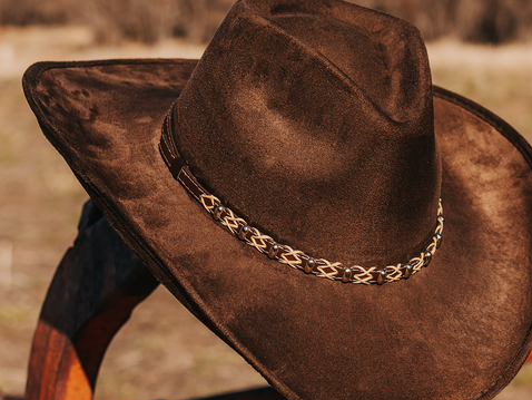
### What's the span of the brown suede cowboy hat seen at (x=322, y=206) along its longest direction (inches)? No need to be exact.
14 in

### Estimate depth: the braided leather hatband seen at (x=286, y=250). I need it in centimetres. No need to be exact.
62 cm

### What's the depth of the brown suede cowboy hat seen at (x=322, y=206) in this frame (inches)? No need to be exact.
24 in

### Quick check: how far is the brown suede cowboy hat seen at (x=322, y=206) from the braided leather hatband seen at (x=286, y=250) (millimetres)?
34 mm

